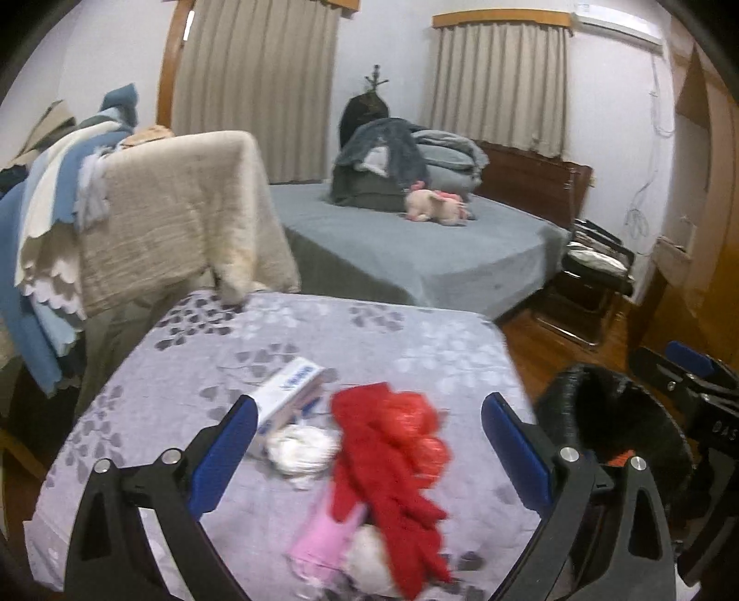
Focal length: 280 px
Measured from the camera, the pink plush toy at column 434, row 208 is 122 cm away.
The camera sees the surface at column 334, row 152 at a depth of 254 cm.
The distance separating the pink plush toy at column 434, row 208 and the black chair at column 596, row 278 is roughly 95 cm.
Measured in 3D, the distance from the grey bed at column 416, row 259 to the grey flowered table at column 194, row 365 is 64 cm.
